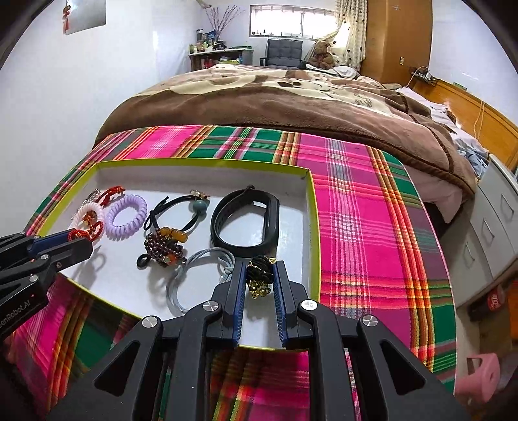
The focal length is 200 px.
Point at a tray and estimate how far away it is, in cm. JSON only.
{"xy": [110, 275], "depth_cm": 13.3}
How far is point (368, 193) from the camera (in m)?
0.21
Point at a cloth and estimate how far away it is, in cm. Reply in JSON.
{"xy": [384, 266], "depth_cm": 14.4}
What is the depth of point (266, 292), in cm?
12.0
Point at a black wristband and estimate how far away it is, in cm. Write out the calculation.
Position in the image: (238, 199)
Edges: (211, 220), (279, 222)
Span in pixels = sqrt((279 - 211)^2 + (222 - 220)^2) = 68 px
Real span ≈ 5.4 cm
Distance = focal length * real span / span in pixels = 200 * 5.4 / 68 = 15.9 cm
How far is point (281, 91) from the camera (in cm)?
68.9
